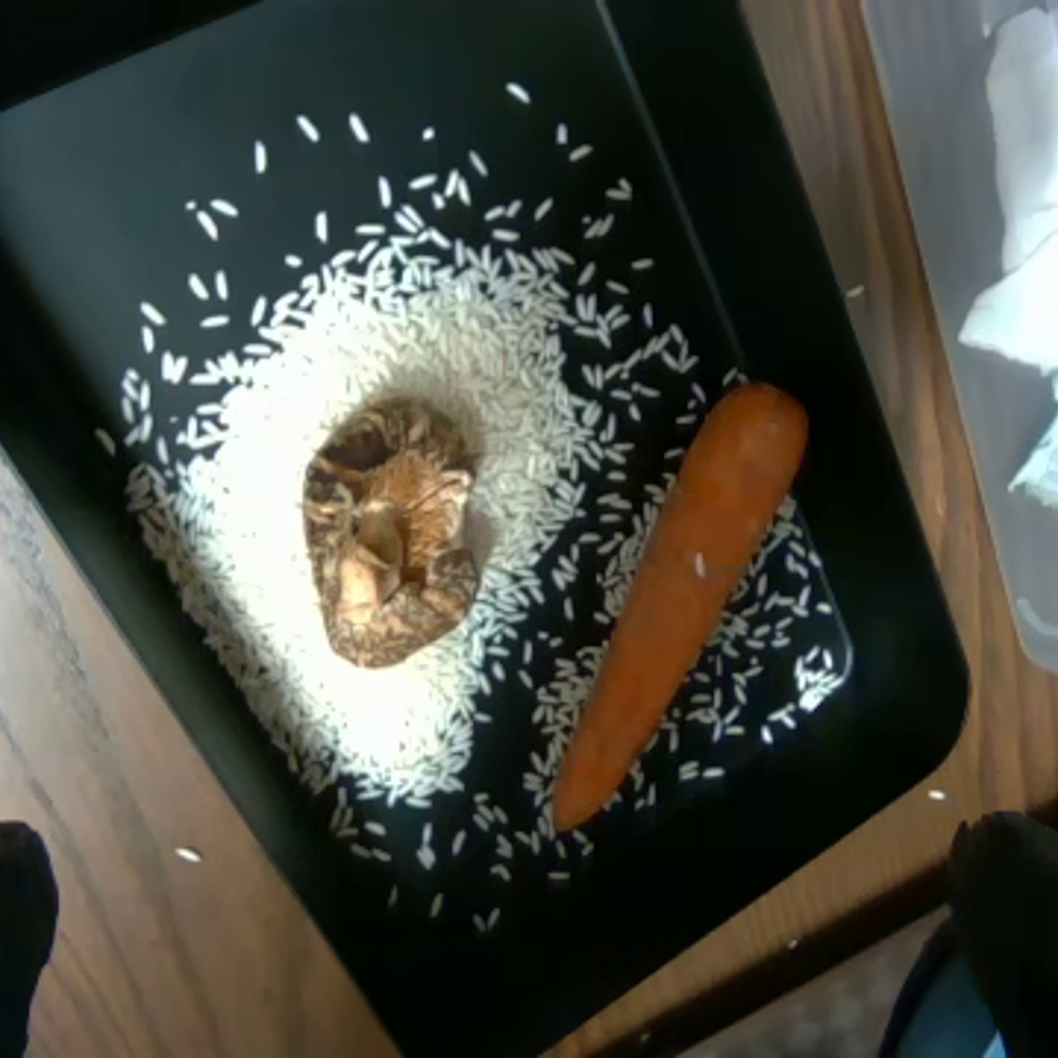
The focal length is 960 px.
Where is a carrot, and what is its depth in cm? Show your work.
Pixel: (750, 442)
Opposite edges: (559, 828), (778, 389)
Apparent size = √((778 - 559)² + (828 - 389)²) = 491 px
Real size ≈ 13.6 cm
Distance = focal length · real size / apparent size = 960 · 13.6 / 491 = 26.6 cm
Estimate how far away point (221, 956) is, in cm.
26.1
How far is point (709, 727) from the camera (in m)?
0.295
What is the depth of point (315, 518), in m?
0.225
